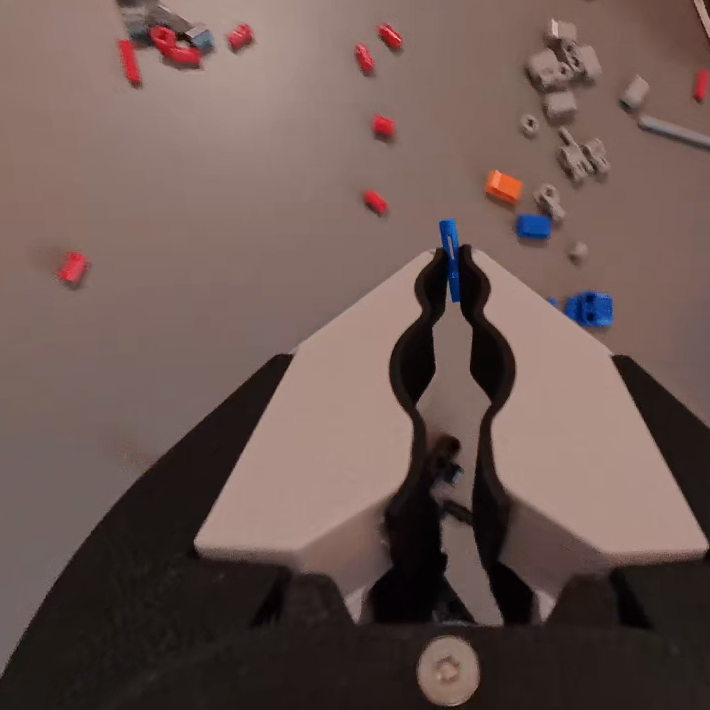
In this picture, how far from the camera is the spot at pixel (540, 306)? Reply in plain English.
The estimated depth of the spot at pixel (540, 306) from the camera is 10.2 centimetres.
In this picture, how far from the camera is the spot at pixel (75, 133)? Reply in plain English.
The estimated depth of the spot at pixel (75, 133) from the camera is 21.1 centimetres.
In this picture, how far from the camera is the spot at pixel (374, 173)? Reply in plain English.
The estimated depth of the spot at pixel (374, 173) from the camera is 22.1 centimetres.
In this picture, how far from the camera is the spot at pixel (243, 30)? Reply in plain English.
The estimated depth of the spot at pixel (243, 30) from the camera is 21.1 centimetres.
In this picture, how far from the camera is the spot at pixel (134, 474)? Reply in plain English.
The estimated depth of the spot at pixel (134, 474) from the camera is 21.0 centimetres.
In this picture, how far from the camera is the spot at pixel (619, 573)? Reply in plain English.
The estimated depth of the spot at pixel (619, 573) from the camera is 6.0 centimetres.
